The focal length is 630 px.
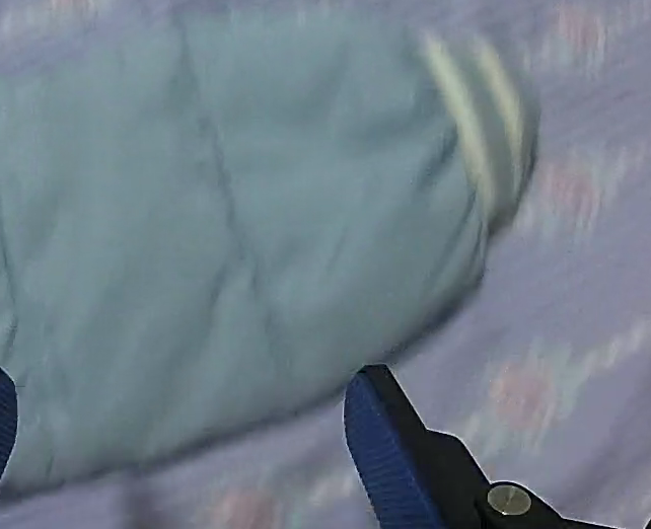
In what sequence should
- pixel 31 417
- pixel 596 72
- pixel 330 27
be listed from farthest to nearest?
pixel 596 72 → pixel 330 27 → pixel 31 417

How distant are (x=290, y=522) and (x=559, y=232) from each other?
0.400ft

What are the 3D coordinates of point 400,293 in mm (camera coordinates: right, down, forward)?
(22, 9, 182)

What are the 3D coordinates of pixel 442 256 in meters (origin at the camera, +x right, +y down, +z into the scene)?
(0.035, -0.002, 0.187)

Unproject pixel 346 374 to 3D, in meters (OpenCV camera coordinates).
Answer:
(0.007, 0.032, 0.184)

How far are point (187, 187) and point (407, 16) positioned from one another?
10.5 cm

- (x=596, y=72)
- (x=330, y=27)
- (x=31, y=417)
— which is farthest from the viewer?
(x=596, y=72)

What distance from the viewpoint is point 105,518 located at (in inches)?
6.97

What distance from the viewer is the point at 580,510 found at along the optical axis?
17.3cm

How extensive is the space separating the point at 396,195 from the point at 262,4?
0.091 m

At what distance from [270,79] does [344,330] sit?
0.075 m

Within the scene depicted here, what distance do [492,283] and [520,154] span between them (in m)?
0.044

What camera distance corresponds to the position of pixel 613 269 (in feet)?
0.625

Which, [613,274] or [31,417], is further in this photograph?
[613,274]

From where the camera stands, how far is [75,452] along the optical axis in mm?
171

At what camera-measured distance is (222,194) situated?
0.169m

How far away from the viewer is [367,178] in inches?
6.84

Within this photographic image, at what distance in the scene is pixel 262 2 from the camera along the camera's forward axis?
0.697 feet

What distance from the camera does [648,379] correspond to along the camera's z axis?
0.179m

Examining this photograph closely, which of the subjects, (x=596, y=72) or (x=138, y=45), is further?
(x=596, y=72)

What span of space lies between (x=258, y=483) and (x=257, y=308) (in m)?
0.054

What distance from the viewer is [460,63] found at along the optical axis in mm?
199
